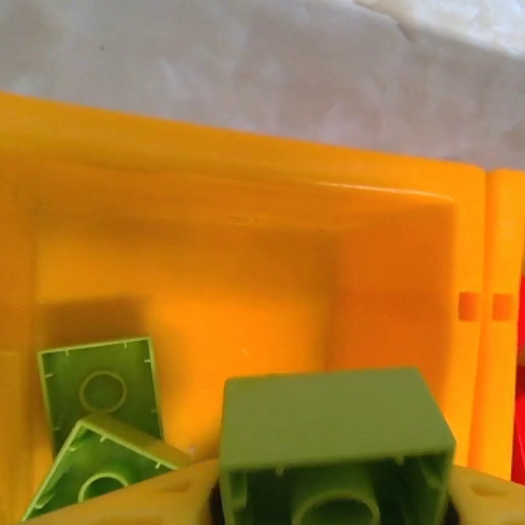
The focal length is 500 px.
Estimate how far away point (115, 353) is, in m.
0.152
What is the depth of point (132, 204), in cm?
13.9
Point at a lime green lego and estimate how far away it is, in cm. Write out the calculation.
Location: (335, 466)
Edges: (220, 485), (448, 485)
Size in the image = 448 - 220 = 228 px
True size ≈ 3.4 cm
Distance from the camera = focal length · true size / size in the image = 500 · 3.4 / 228 = 7.5 cm
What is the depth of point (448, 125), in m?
0.208
